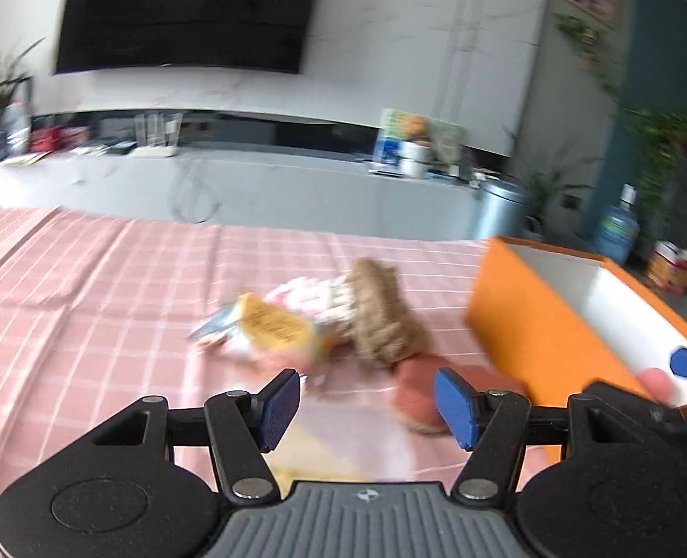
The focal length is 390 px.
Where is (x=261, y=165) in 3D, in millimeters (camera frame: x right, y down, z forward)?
(-334, -460, 1490)

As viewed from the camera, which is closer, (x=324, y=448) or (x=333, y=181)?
(x=324, y=448)

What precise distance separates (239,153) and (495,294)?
1461 mm

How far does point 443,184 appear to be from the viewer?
5.507 ft

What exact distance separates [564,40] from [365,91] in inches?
49.25

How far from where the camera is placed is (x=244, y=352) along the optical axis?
319mm

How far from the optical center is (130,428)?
3.18 inches

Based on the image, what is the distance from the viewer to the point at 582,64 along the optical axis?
1.686 metres

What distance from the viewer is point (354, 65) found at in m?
1.571

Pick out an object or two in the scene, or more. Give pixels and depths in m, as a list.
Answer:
- pink checked cloth (81, 312): 0.352 m
- yellow packet (272, 327): 0.336 m
- orange box (534, 337): 0.326 m
- brown plush toy (382, 317): 0.325 m

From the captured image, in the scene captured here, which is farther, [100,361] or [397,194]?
[397,194]

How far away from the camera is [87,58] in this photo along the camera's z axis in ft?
3.986

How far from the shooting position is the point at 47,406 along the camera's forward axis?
0.777 feet

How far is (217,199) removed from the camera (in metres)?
1.519

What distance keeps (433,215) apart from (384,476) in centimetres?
159.1

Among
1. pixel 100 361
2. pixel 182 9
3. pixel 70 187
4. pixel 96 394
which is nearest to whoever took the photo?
pixel 96 394

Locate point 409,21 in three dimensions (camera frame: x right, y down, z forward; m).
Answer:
(0.291, -1.216, 1.492)

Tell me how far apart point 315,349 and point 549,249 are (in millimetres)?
319
